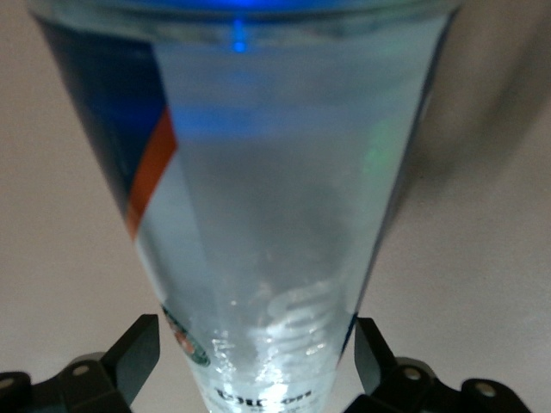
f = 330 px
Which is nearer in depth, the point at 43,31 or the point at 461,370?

the point at 43,31

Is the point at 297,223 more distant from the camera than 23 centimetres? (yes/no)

no

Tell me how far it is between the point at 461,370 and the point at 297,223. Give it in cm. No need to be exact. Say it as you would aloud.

twenty-three centimetres

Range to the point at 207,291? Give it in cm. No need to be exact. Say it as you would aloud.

twelve centimetres

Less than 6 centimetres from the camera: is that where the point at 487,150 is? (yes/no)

no

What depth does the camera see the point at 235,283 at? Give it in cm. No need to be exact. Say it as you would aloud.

twelve centimetres

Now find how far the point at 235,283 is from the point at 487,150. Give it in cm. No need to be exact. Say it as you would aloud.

ten centimetres

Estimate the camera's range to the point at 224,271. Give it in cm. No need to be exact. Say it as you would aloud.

eleven centimetres

